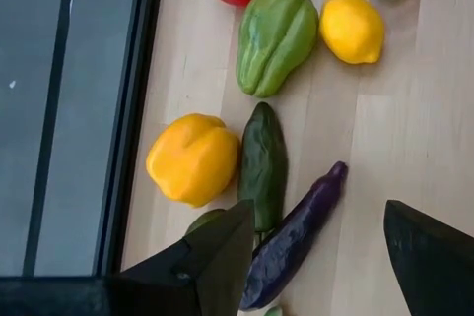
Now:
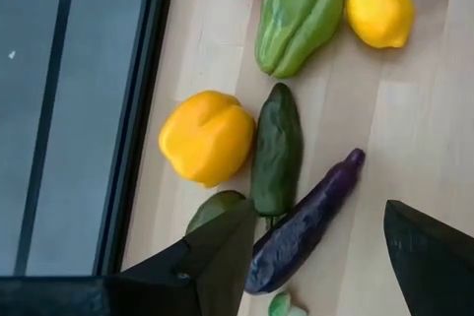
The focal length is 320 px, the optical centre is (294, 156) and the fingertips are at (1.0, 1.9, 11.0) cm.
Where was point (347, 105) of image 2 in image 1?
[328, 120]
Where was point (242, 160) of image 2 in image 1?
[228, 179]
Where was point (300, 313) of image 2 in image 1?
out of view
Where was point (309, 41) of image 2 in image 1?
[287, 62]
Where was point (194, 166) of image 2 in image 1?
[181, 188]
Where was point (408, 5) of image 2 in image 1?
[378, 22]
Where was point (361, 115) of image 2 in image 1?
[341, 129]
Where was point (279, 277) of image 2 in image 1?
[269, 292]
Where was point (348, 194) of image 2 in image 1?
[332, 207]
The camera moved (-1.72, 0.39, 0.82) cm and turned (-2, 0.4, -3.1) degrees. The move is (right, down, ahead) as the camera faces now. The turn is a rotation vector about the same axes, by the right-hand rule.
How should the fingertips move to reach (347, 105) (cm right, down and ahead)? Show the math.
In image 1: (328, 120)
Lens distortion: small
Without the rotation = (328, 120) rotated by (2, -0.4, 3.1) degrees = (328, 111)
Parallax in x = 328 - 347 = -19 px
Pixels from centre = 328 - 294 = 34 px
Depth = (focal length * move right - pixels from centre * move ahead) / parallax = (320 * (-1.72) - 34 * 0.82) / (-19) = (-550.4 - 27.88) / (-19) = -578.28 / (-19) = 30.4 cm
Right of the camera = (x - centre x) * depth / focal length = (347 - 294) * 30.4 / 320 = 5.0 cm
Down from the camera = (y - centre y) * depth / focal length = (105 - 156) * 30.4 / 320 = -4.8 cm
Offset = (right, down, depth) - fingertips = (5.0, -4.8, 30.4) - (1.0, 1.9, 11.0) = (4.0, -6.7, 19.4) cm
If I closed now, would that point be between the fingertips? no
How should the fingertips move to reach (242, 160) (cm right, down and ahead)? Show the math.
In image 1: (228, 179)
Lens distortion: small
Without the rotation = (228, 179) rotated by (2, -0.4, 3.1) degrees = (225, 164)
Parallax in x = 225 - 242 = -17 px
Pixels from centre = 225 - 294 = -69 px
Depth = (focal length * move right - pixels from centre * move ahead) / parallax = (320 * (-1.72) - (-69) * 0.82) / (-17) = (-550.4 - (-56.58)) / (-17) = -493.82 / (-17) = 29.0 cm
Right of the camera = (x - centre x) * depth / focal length = (242 - 294) * 29.0 / 320 = -4.7 cm
Down from the camera = (y - centre y) * depth / focal length = (160 - 156) * 29.0 / 320 = 0.4 cm
Offset = (right, down, depth) - fingertips = (-4.7, 0.4, 29.0) - (1.0, 1.9, 11.0) = (-5.7, -1.5, 18.0) cm
If I closed now, would that point be between the fingertips? no
